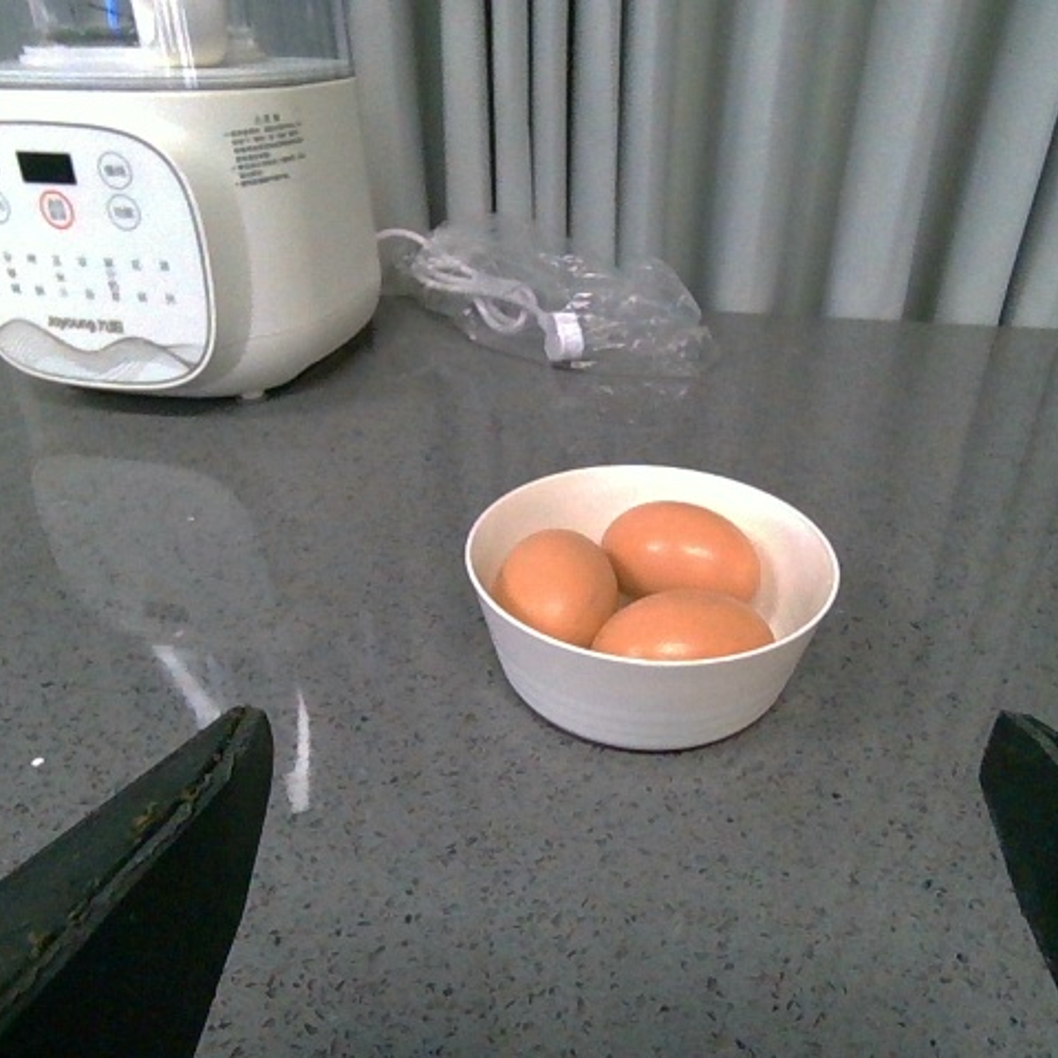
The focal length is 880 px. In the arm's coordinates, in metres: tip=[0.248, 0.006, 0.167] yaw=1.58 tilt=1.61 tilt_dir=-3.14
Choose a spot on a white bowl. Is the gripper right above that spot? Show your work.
White bowl: pixel (624, 704)
Spot straight below the gripper: below the image
Error right in the image: about 0.013 m
Error up in the image: about 0.121 m
Image right, in the arm's axes = (cos(yaw), sin(yaw)) = (cos(1.58), sin(1.58)) = (-0.009, 1.000)
Image up, in the arm's axes = (-sin(yaw), cos(yaw)) = (-1.000, -0.009)
Move = error right * image right + error up * image up = 0.013 * (-0.009, 1.000) + 0.121 * (-1.000, -0.009) = (-0.121, 0.012) m
New position = tip + move = (0.248, 0.006) + (-0.121, 0.012) = (0.127, 0.018) m
Length of the move = sqrt((-0.121)^2 + 0.012^2) = 0.122 m
Lined up (within 0.02 m)? 0.122 >= 0.02, so no
